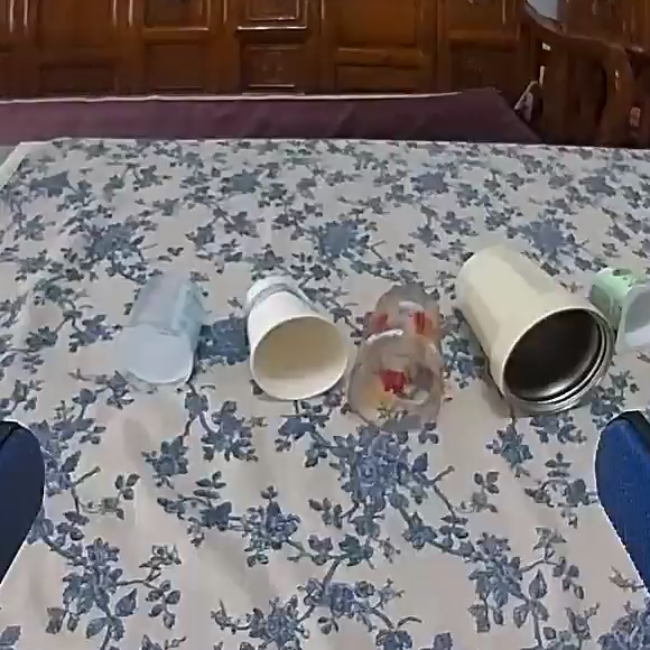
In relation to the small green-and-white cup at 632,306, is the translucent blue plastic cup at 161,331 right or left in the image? left
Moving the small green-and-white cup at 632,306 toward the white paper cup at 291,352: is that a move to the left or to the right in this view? left
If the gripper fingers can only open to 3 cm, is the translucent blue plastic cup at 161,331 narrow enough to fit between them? No
